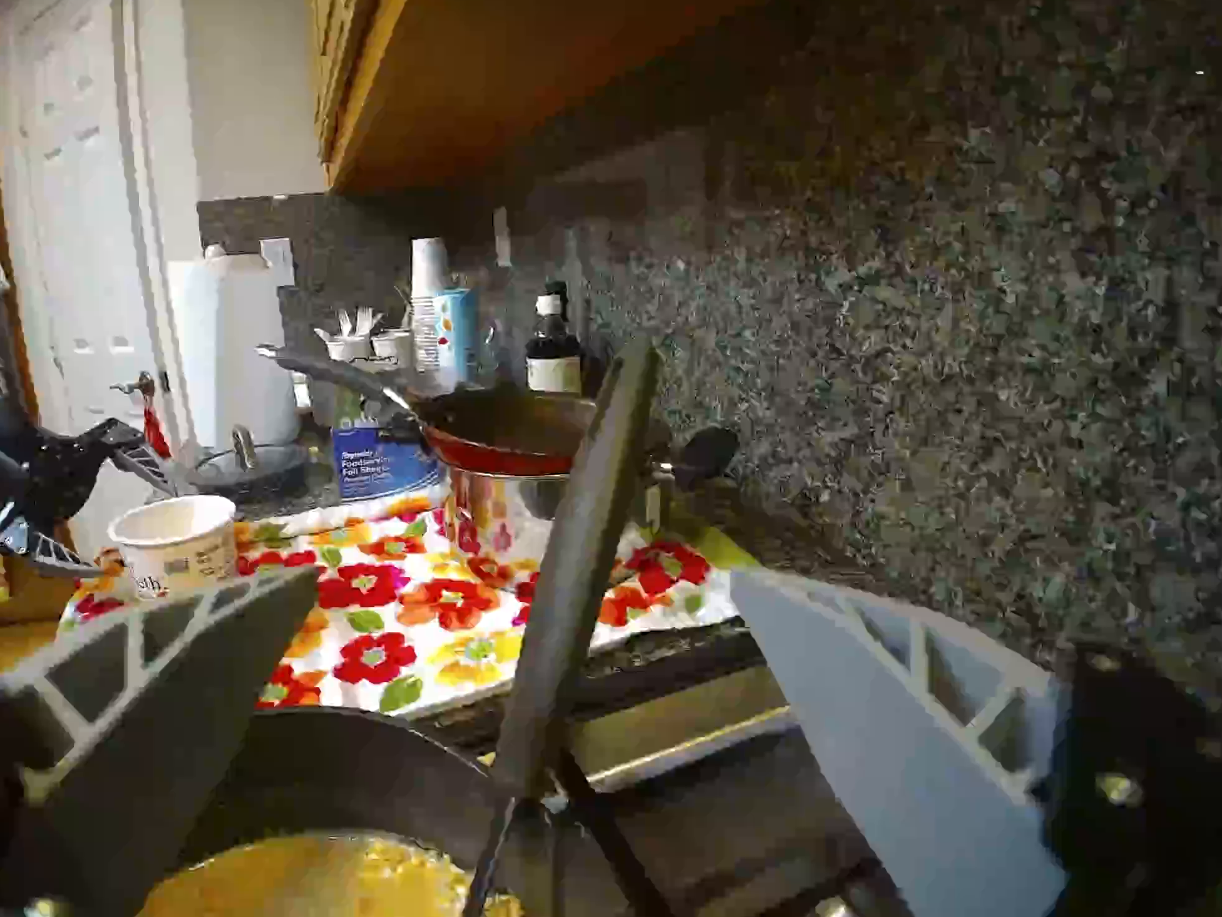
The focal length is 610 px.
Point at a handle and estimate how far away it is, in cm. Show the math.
Pixel: (604, 478)
Edge pixels: (545, 556), (608, 575)
Apparent span = sqrt((608 - 545)^2 + (575 - 556)^2) = 66 px
True span ≈ 1.7 cm
Depth = focal length * true span / apparent span = 610 * 1.7 / 66 = 15.7 cm
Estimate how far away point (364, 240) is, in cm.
152.8
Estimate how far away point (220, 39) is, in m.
1.34
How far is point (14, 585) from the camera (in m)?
1.96
